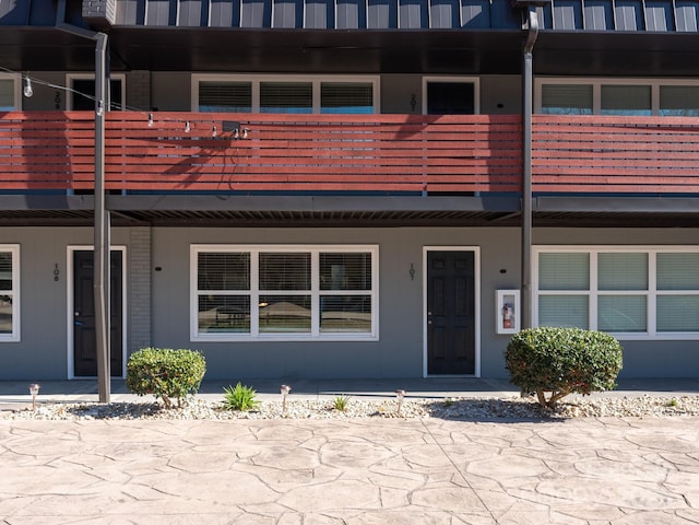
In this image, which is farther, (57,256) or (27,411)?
(57,256)

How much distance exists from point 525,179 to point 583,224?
249cm

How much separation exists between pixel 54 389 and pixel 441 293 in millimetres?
6479

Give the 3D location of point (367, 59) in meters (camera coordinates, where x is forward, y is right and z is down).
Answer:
(9.78, 0.29, -3.28)

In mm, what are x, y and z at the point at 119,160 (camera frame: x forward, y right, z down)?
(8688, -3302, -1467)

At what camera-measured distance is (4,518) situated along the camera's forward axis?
4703 mm

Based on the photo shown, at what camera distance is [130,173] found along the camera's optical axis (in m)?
8.71

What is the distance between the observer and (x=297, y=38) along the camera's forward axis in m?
8.88

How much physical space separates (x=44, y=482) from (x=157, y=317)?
199 inches

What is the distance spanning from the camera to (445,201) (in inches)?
348

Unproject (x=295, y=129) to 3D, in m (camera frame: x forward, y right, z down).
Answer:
(8.88, -0.79, -1.95)

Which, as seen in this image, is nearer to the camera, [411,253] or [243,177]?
[243,177]

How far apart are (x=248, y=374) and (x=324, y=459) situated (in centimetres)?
451

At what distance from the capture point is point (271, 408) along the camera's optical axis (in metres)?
8.13

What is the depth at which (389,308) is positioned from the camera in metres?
10.5

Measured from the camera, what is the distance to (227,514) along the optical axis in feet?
15.8

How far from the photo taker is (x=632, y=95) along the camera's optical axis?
10930 millimetres

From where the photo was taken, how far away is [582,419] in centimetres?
775

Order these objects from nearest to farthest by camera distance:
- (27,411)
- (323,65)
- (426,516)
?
(426,516)
(27,411)
(323,65)

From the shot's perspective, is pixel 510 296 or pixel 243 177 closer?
pixel 243 177

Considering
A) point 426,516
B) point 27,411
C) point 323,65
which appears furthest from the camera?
point 323,65

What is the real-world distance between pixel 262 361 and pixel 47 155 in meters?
4.63

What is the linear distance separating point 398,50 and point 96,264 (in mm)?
5487
